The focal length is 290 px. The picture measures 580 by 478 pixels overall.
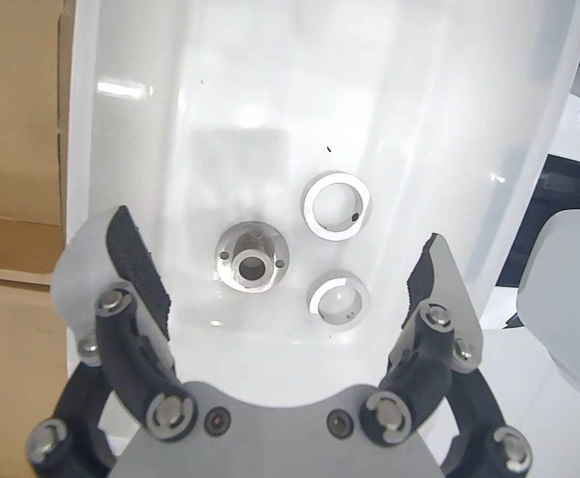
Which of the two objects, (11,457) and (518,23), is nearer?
(518,23)

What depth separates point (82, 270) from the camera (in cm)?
7.9

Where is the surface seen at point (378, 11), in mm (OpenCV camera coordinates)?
(59, -152, 181)

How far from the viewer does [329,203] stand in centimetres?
22.0

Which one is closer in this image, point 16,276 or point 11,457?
point 16,276

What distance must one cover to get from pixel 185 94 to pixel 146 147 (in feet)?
0.148

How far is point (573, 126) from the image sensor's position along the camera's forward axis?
589 mm

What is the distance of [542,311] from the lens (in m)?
0.306

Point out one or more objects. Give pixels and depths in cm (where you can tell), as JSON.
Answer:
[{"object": "smaller ring", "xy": [341, 301]}, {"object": "metal flanged hub", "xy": [251, 265], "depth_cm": 20.9}, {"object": "larger ring", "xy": [334, 205]}]

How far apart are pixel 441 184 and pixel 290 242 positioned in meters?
0.126

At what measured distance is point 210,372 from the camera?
25.8cm

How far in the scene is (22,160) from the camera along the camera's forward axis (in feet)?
0.595

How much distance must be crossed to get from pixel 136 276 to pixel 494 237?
274 mm

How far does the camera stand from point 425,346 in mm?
78

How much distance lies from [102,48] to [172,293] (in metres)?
0.178

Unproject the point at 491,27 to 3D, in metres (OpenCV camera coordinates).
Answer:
(0.144, -0.150, 0.192)

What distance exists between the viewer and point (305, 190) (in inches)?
8.47

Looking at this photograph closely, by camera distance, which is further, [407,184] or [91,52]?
[407,184]
